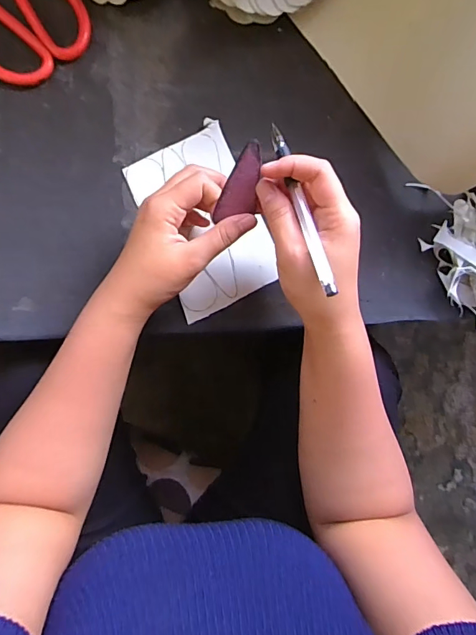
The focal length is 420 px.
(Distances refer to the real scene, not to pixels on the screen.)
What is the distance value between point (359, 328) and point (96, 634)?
0.837 feet

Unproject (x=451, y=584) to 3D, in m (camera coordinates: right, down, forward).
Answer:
(0.154, 0.192, 0.299)

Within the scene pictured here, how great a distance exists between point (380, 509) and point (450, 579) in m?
0.06

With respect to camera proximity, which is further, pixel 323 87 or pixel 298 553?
pixel 323 87

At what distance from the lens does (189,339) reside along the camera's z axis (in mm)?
806

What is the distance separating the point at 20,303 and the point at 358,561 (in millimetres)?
340

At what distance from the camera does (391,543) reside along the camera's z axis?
320mm

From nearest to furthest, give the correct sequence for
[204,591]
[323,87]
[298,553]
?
[204,591] < [298,553] < [323,87]

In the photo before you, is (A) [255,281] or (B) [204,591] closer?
(B) [204,591]

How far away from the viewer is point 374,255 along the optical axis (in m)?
0.40

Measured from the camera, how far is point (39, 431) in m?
0.31

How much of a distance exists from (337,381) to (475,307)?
18.5cm

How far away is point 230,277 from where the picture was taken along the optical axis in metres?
0.38

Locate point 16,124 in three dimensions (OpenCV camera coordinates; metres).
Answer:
(-0.189, -0.165, 0.355)

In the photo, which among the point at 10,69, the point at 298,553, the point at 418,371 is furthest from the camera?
the point at 418,371

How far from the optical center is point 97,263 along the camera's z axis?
0.36 meters

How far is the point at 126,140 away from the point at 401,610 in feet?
1.38

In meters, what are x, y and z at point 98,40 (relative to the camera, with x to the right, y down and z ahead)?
(-0.124, -0.246, 0.369)

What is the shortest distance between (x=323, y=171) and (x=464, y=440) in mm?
831

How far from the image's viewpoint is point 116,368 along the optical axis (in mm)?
331

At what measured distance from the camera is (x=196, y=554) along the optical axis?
0.998ft

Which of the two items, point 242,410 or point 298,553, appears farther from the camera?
point 242,410

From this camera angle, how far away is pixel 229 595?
0.27m
